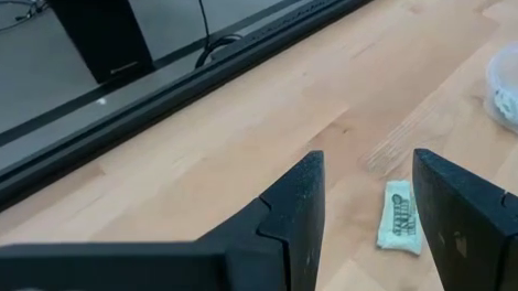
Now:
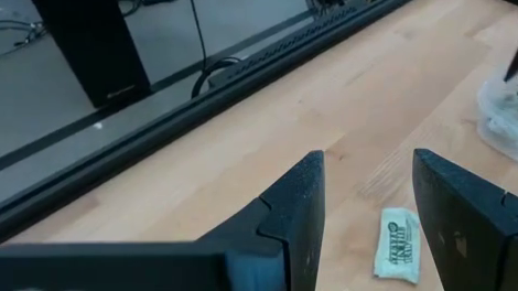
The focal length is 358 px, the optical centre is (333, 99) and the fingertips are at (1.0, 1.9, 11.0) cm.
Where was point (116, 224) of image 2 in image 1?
[120, 192]
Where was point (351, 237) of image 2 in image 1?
[354, 208]
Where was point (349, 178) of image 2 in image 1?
[353, 151]
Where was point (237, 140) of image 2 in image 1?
[239, 113]
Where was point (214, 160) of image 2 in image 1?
[216, 132]
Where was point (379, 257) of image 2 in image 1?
[383, 228]
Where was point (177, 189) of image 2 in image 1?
[180, 159]
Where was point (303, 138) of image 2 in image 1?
[307, 111]
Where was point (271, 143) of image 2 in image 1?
[274, 116]
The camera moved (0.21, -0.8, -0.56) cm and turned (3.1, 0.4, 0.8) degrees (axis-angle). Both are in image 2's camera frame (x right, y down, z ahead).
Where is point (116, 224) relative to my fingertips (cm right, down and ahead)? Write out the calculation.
Match in image 1: (120, 192)
Lens distortion: small
With the camera's turn undone = (120, 192) rotated by (-3.1, -0.4, -0.8) degrees = (115, 217)
Parallax in y = 217 - 224 = -7 px, too small to triangulate
Depth by eye: about 27.8 cm
Right of the camera: about -17.1 cm
Down from the camera: about 9.8 cm
From the fingertips = (right, down, depth) - fingertips = (-17.1, 9.8, 27.8) - (1.0, 1.9, 11.0) = (-18.1, 7.9, 16.8) cm
If I closed now, would that point be between the fingertips? no
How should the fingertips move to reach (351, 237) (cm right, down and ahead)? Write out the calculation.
Match in image 1: (354, 208)
Lens distortion: small
With the camera's turn undone = (354, 208) rotated by (-3.1, -0.4, -0.8) degrees = (354, 229)
Parallax in y = 229 - 237 = -8 px, too small to triangulate
Depth by eye: about 27.9 cm
Right of the camera = (x - centre x) * depth / focal length = (351 - 333) * 27.9 / 358 = 1.4 cm
Down from the camera = (y - centre y) * depth / focal length = (237 - 99) * 27.9 / 358 = 10.8 cm
From the fingertips = (right, down, depth) - fingertips = (1.4, 10.8, 27.9) - (1.0, 1.9, 11.0) = (0.4, 8.9, 16.9) cm
If I closed now, would that point be between the fingertips? no
